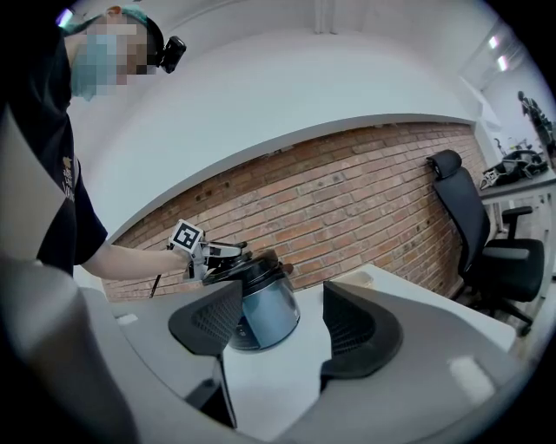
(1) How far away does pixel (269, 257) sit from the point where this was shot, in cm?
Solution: 34.5
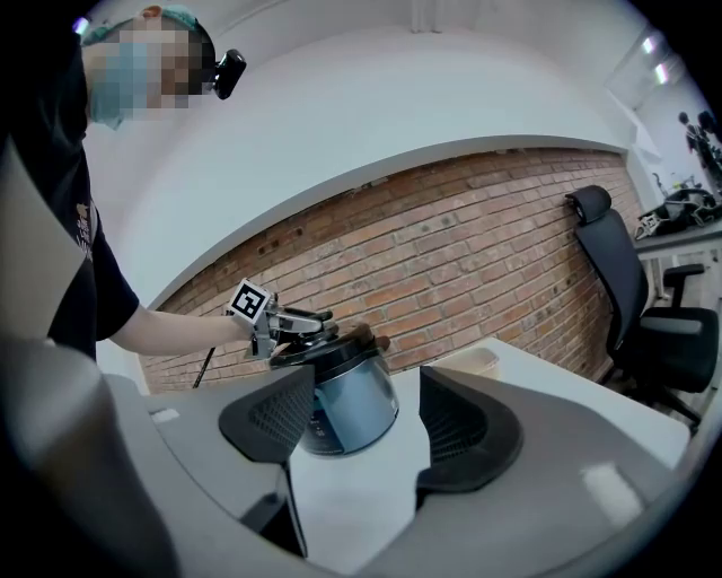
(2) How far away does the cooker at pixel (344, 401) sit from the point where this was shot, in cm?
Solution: 25.4
